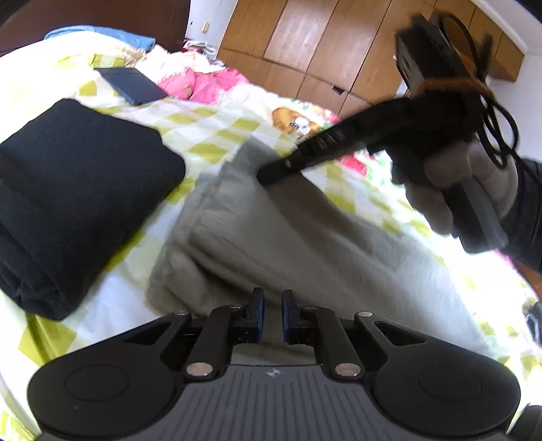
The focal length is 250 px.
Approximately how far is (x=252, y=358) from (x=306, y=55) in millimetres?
2361

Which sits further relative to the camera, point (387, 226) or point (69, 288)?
point (387, 226)

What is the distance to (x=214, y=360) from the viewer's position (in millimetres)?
62

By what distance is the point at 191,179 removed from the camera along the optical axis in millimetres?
298

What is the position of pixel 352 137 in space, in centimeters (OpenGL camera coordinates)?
(5.3, 6.4, -15.1)

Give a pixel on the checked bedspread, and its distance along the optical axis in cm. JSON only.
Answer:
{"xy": [209, 135], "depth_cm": 42.0}

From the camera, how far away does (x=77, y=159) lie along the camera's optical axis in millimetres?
175

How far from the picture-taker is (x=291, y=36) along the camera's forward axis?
5.630 feet

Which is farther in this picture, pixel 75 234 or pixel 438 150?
pixel 438 150

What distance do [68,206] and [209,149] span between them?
266 mm

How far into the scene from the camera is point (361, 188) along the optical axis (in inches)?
19.77

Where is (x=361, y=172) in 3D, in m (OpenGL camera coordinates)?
(0.237, 0.163, -0.629)

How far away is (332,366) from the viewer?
0.060 m

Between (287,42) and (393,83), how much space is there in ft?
3.360

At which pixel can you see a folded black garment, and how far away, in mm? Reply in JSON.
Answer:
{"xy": [67, 197], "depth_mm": 139}

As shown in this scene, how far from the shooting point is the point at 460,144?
13.2 cm

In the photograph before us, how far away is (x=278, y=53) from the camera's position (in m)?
1.826

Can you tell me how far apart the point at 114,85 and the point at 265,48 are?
195.7 centimetres

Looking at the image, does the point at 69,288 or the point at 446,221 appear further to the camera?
the point at 446,221

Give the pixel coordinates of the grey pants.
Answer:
(305, 237)
